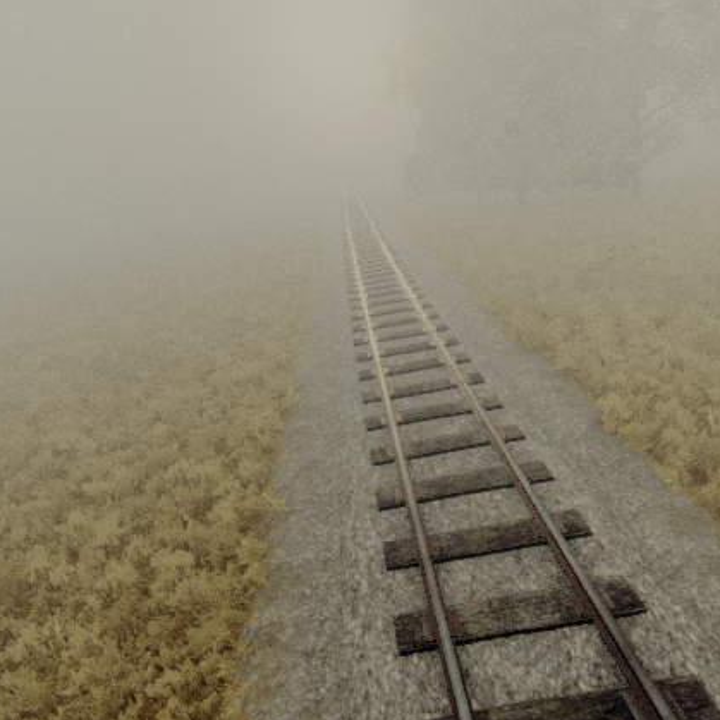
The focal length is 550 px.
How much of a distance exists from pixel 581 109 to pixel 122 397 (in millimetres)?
24621

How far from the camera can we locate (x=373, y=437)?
9619 millimetres

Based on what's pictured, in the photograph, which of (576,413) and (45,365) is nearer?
(576,413)

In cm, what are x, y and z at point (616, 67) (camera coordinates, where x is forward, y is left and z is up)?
(2757, -1243, 1406)

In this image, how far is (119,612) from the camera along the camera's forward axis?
22.5 feet

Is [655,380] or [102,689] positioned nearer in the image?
[102,689]

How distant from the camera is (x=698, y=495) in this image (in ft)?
23.8

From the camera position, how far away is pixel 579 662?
192 inches

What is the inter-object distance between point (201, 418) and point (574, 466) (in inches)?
318

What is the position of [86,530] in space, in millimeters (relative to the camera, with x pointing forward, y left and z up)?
(8934, 4496, -2824)

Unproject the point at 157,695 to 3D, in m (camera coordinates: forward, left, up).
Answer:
(5.69, 2.18, -3.61)

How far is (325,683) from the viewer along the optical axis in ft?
17.3

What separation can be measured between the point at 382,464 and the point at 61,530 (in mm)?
5797

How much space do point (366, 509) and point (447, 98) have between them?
103 ft

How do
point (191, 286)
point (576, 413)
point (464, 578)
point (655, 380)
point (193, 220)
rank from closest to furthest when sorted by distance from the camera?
point (464, 578) → point (576, 413) → point (655, 380) → point (191, 286) → point (193, 220)

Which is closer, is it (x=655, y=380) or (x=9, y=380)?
(x=655, y=380)

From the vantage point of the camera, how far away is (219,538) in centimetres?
789

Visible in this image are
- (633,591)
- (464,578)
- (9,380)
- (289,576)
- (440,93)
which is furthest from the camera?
(440,93)

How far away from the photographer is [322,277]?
24982 millimetres

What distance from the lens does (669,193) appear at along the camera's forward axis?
99.5ft
